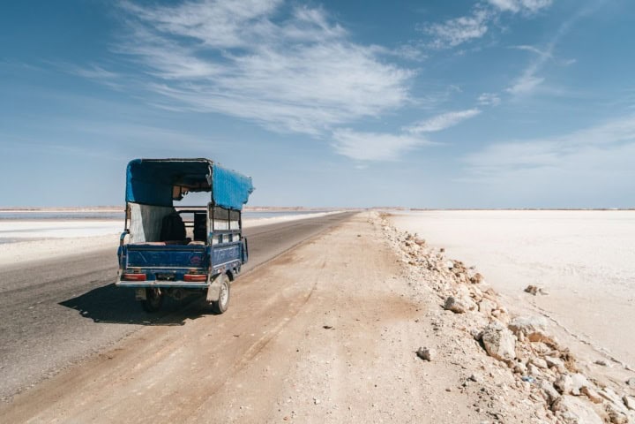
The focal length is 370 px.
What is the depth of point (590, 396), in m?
6.184
